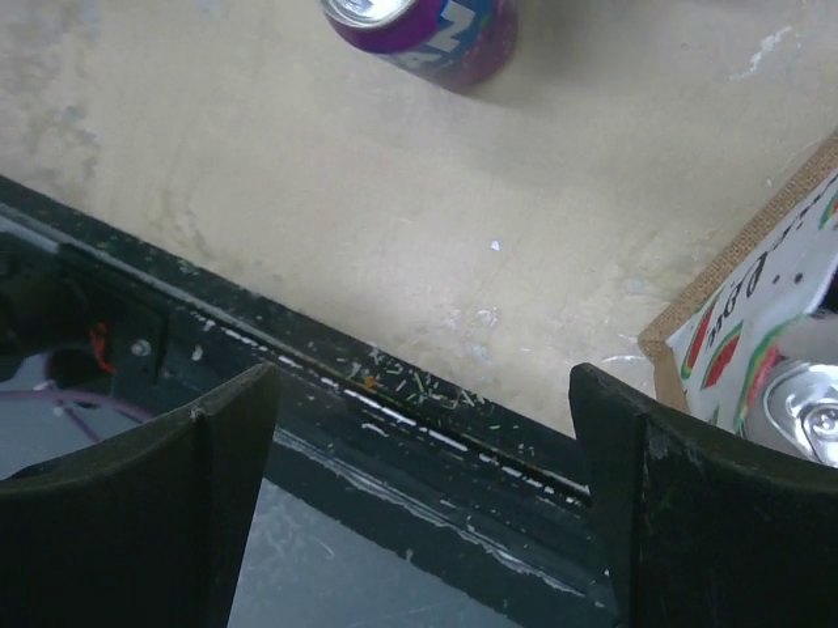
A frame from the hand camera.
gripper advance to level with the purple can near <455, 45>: 0.148 m.
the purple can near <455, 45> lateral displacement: 0.013 m right.
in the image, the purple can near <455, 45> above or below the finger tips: Above.
